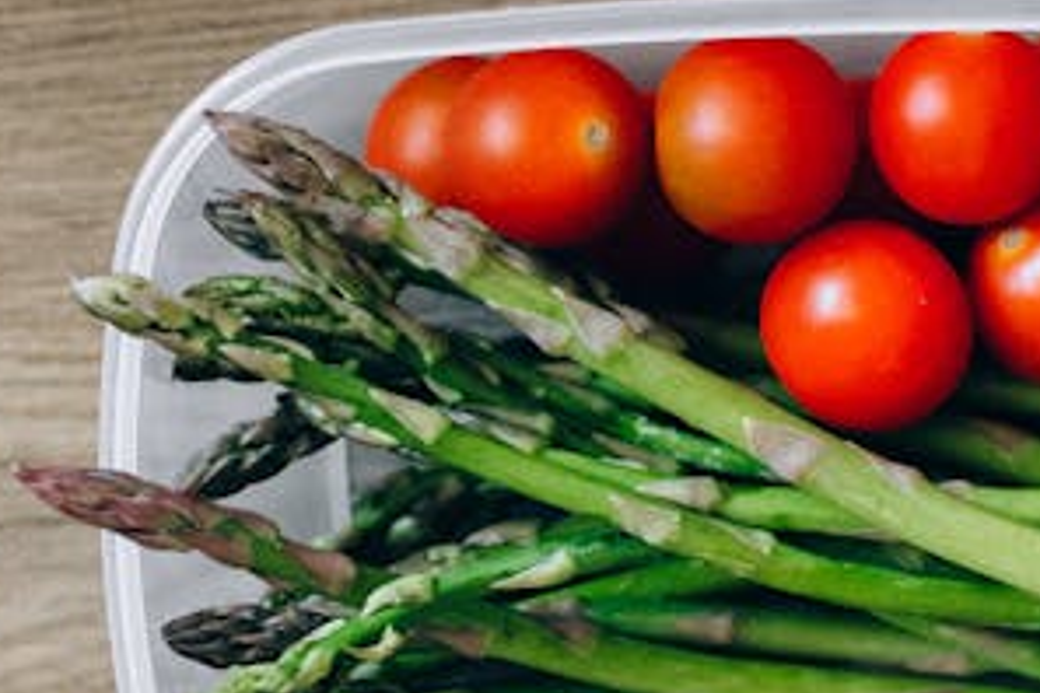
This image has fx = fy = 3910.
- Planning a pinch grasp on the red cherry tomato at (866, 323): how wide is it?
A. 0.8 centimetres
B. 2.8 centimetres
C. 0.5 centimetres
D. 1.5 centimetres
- B
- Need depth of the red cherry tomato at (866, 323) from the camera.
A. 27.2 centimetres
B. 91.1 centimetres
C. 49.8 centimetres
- C
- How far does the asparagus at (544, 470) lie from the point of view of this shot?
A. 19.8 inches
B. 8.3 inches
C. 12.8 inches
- A
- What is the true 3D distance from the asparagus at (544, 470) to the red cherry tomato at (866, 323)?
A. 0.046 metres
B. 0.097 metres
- A
